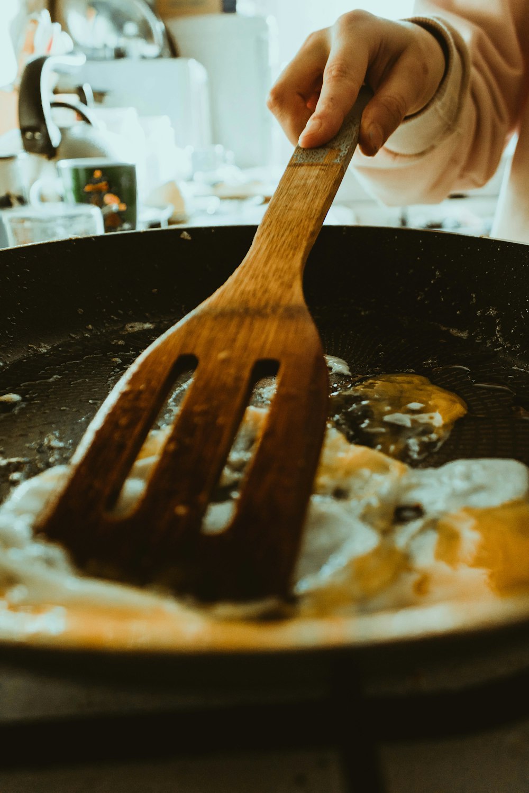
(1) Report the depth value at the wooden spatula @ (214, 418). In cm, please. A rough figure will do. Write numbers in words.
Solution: Thirty-four centimetres.
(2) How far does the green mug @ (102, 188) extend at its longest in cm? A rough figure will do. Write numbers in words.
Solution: Eleven centimetres.
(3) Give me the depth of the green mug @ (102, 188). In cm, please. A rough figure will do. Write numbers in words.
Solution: Eighty-one centimetres.
